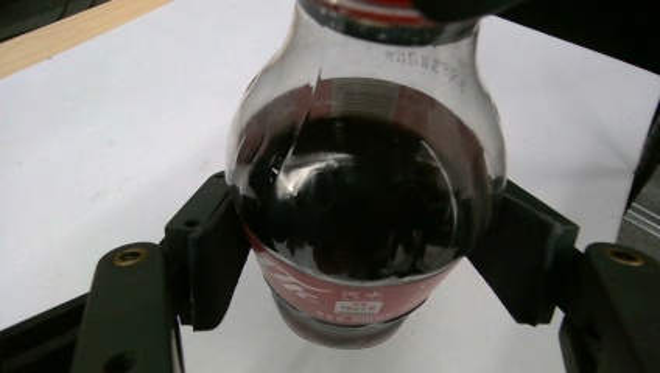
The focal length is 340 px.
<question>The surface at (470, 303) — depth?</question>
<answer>Around 21 cm.</answer>
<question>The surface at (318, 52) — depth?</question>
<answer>Around 6 cm.</answer>
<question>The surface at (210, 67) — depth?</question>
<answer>Around 33 cm.</answer>
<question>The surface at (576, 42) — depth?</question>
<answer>Around 42 cm.</answer>
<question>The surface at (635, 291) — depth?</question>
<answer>Around 6 cm.</answer>
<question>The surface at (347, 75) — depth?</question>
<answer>Around 6 cm.</answer>
